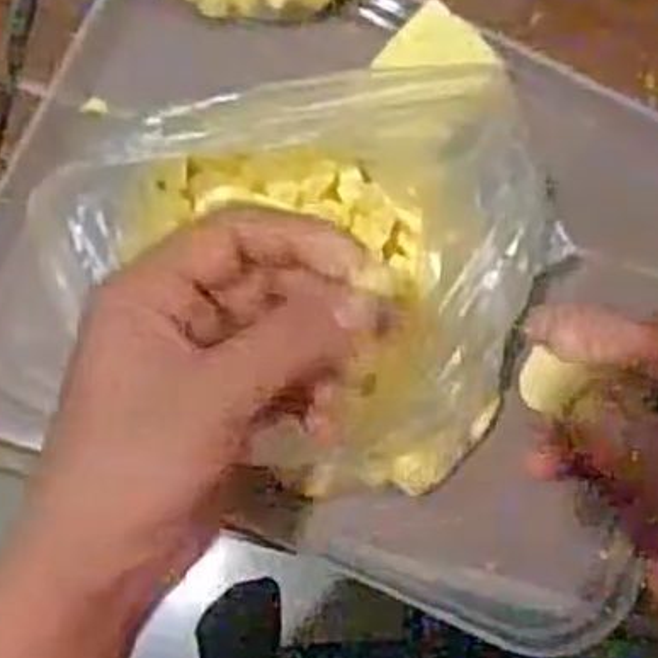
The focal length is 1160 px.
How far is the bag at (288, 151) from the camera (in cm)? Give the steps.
Opposite edges: (29, 218), (553, 218)
Actual size ≈ 19.8 cm
Size in the image = 553 - 29 = 524 px
Depth = focal length · actual size / size in the image = 1160 · 19.8 / 524 = 43.8 cm
